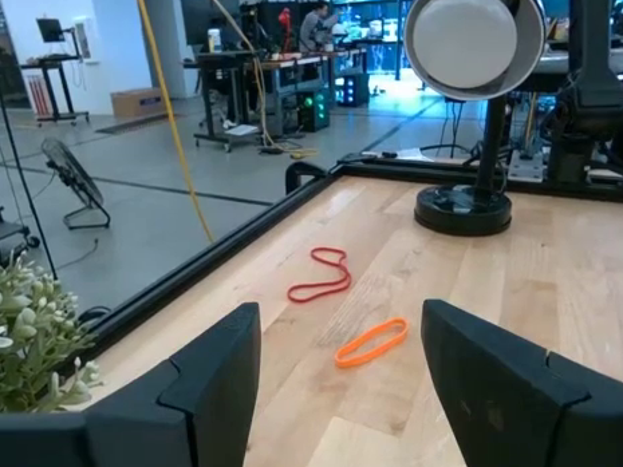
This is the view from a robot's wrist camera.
Pixel (192, 92) — depth?
A. 3.5 meters
B. 5.8 meters
B
Say whether pixel (131, 51) sits closer to the lens than pixel (320, 138) does.
A. No
B. Yes
A
What depth does the camera see pixel (369, 43) at?
A. 2.6 meters
B. 0.7 meters
C. 5.0 meters
D. 1.3 meters
C
What is the distance between the camera and pixel (197, 139)?
A. 5.2 meters
B. 10.0 meters
A
I'm checking: pixel (237, 130) further than 2 meters from the camera?
A. Yes
B. No
A
Can you measure pixel (320, 138) to pixel (237, 130)?
A. 2.1 meters
B. 1.0 meters
B
Pixel (236, 145) closer than 3 meters to the lens?
A. No
B. Yes
A
